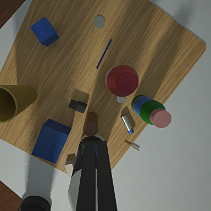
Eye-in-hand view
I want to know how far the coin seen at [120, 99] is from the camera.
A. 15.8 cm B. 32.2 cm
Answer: B. 32.2 cm
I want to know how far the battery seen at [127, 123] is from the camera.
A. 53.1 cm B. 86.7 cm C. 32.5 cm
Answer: C. 32.5 cm
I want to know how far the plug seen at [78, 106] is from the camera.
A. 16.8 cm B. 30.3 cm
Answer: B. 30.3 cm
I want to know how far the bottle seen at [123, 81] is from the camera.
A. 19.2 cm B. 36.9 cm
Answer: A. 19.2 cm
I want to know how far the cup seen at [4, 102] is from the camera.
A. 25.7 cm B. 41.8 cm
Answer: A. 25.7 cm
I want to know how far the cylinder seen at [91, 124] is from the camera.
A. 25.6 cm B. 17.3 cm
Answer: A. 25.6 cm
